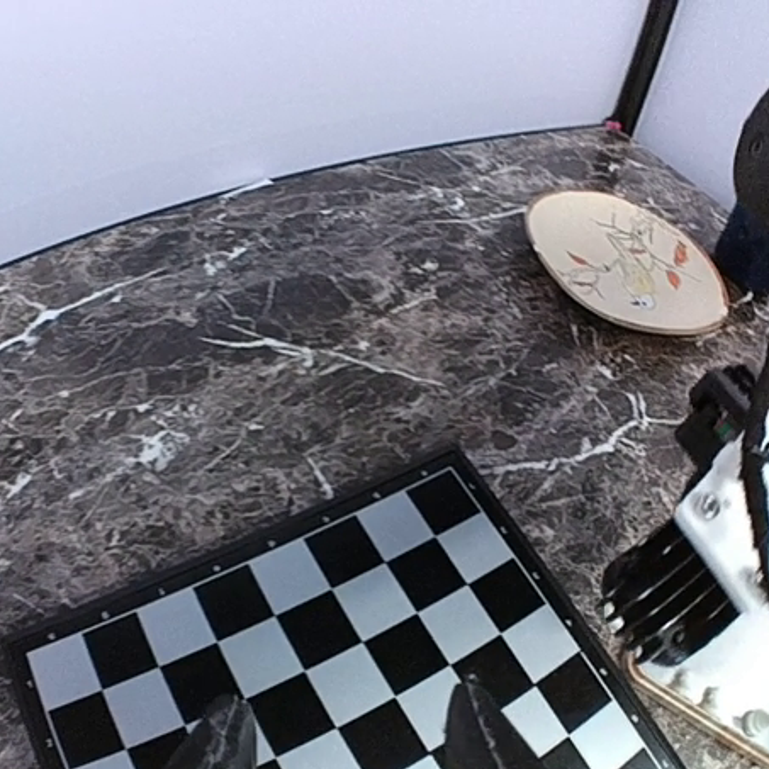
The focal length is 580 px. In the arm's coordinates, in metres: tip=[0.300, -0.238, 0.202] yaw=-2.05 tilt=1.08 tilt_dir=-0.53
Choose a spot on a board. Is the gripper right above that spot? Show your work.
Board: at (343, 620)
Going straight down, the gripper lands at: (317, 767)
Offset right in the picture ≈ 0.013 m
Offset up in the picture ≈ 0.073 m
Picture right, in the arm's axes = (cos(yaw), sin(yaw)) = (cos(-2.05), sin(-2.05)) = (-0.461, -0.887)
Picture up, in the arm's axes = (-sin(yaw), cos(yaw)) = (0.887, -0.461)
Move = offset right × picture right + offset up × picture up = 0.013 × (-0.461, -0.887) + 0.073 × (0.887, -0.461) = (0.059, -0.045) m
New position = tip + move = (0.300, -0.238) + (0.059, -0.045) = (0.359, -0.283) m
Length of the move = √(0.059² + (-0.045)²) = 0.074 m
Lined up (within 0.02 m)? 0.074 ≥ 0.02, so no
